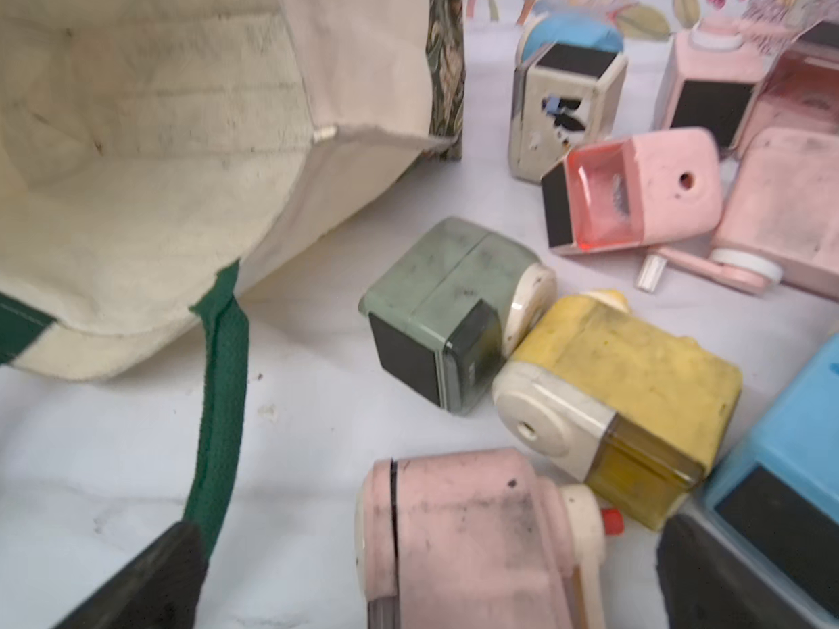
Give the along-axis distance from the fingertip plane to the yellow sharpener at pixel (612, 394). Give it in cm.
8.2 centimeters forward.

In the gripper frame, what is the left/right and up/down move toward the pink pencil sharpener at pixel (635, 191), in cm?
It's 10.6 centimeters to the right and 2.9 centimeters up.

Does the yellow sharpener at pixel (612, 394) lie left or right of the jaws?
The yellow sharpener at pixel (612, 394)? right.

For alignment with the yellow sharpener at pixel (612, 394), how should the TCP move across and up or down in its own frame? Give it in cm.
Aligning the claw with the yellow sharpener at pixel (612, 394) in the gripper frame takes 7.3 centimeters to the right and 2.4 centimeters down.

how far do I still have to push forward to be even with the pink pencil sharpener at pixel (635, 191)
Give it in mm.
169 millimeters ahead.

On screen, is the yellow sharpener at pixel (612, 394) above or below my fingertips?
In the shot, the yellow sharpener at pixel (612, 394) is above the fingertips.

